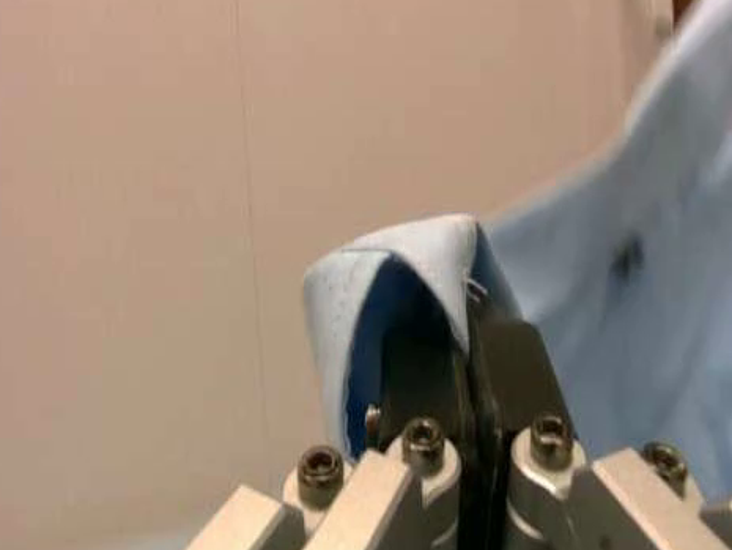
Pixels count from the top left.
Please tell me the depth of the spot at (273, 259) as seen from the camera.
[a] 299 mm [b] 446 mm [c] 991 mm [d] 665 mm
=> [d]
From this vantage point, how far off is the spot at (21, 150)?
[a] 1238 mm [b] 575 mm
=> [b]
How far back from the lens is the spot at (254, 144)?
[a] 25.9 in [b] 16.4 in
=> [a]
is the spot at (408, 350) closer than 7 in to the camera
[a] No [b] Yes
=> [b]
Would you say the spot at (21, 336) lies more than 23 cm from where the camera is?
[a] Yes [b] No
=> [a]
